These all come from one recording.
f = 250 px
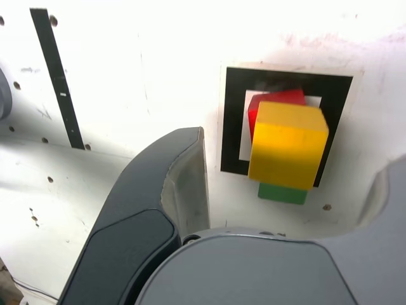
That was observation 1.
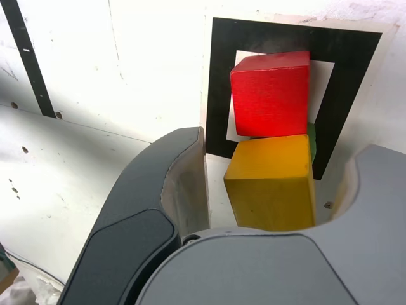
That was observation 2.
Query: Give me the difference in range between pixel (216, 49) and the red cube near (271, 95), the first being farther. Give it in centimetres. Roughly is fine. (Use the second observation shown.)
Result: 4
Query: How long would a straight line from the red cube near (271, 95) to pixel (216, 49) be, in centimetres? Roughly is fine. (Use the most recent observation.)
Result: 6
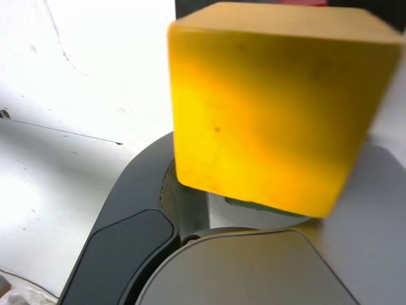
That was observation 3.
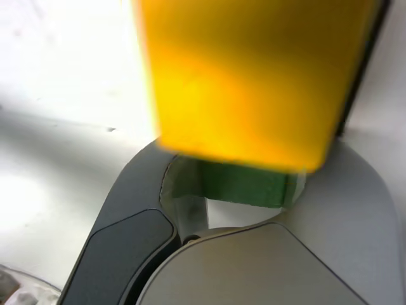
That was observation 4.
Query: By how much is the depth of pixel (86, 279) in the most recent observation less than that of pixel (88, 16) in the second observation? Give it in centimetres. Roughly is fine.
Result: 13
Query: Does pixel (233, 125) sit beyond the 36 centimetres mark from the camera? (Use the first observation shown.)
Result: no
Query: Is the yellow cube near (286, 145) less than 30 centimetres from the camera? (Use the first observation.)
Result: yes
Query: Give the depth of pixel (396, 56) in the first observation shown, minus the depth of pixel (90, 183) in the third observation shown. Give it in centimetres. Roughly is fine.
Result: -6
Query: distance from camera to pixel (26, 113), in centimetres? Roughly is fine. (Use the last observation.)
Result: 20
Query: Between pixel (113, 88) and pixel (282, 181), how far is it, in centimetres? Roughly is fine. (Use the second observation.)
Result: 17
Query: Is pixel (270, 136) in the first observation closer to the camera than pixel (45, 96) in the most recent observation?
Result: yes
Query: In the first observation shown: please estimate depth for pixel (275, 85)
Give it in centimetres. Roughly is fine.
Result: 20
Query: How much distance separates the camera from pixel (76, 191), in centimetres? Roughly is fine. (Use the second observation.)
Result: 33
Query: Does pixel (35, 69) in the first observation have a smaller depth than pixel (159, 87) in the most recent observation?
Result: no
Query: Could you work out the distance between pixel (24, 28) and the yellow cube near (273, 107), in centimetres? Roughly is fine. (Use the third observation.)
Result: 18
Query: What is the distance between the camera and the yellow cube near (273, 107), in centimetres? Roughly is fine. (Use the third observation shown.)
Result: 5
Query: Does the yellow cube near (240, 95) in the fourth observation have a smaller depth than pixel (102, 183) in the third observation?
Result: yes
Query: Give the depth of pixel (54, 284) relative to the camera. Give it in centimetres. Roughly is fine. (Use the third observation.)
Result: 47
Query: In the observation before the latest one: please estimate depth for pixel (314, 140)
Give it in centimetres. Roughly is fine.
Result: 5
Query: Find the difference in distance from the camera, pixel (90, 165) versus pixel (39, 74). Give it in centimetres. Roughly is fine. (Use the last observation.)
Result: 5
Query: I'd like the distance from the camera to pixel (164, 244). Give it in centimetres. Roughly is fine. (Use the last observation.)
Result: 7
